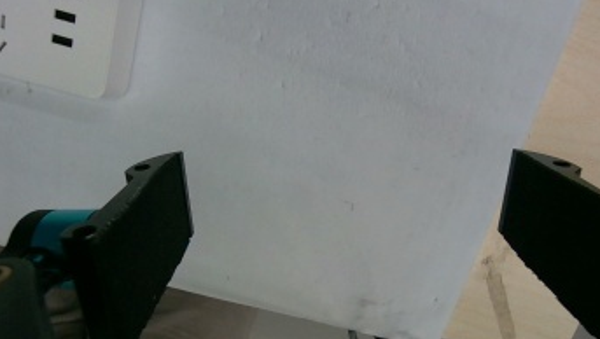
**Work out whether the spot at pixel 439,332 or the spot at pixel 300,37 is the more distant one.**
The spot at pixel 439,332.

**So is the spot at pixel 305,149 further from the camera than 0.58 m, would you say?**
No.

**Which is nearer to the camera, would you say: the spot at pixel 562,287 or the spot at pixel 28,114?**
The spot at pixel 562,287.

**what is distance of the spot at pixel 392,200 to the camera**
~0.270 m.

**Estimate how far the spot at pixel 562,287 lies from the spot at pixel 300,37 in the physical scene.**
~0.207 m.

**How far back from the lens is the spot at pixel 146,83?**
~0.256 m.

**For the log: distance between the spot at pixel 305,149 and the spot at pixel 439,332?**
~0.178 m.

